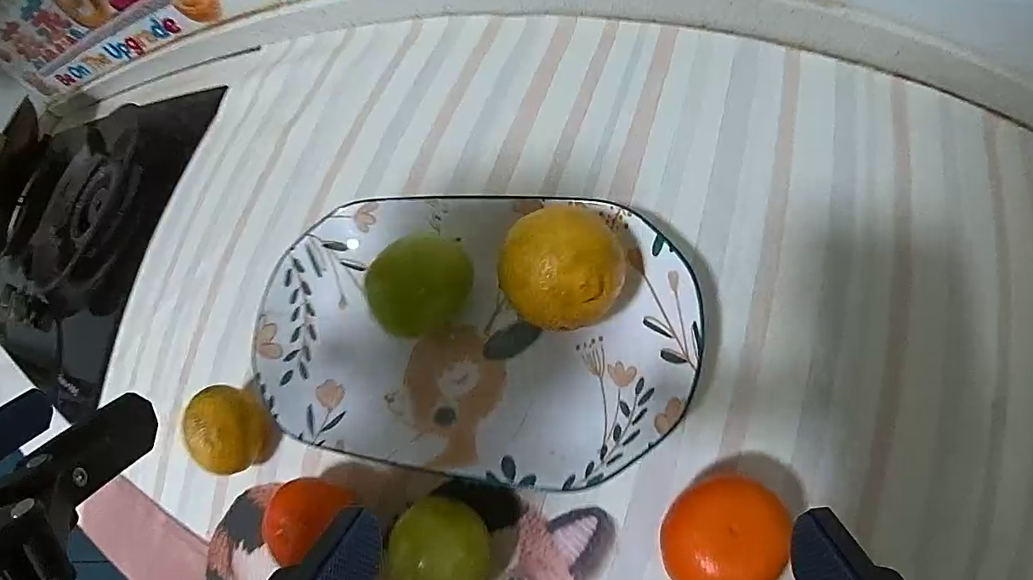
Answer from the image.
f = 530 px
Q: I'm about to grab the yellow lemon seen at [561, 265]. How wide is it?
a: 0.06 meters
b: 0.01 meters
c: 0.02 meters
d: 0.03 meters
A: a
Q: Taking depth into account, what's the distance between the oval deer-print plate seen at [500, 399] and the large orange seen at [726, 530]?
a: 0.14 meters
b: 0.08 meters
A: a
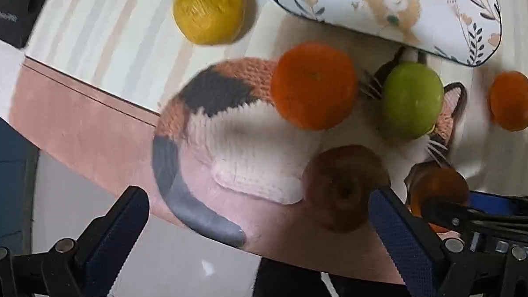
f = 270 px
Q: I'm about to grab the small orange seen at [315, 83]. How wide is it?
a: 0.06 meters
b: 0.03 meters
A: a
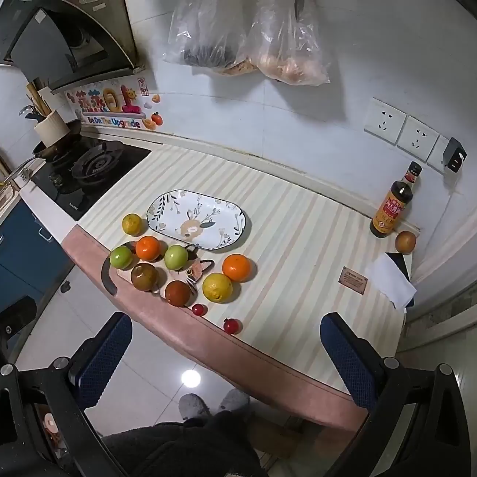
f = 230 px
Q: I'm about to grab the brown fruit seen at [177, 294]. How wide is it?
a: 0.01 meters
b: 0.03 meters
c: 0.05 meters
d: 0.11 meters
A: c
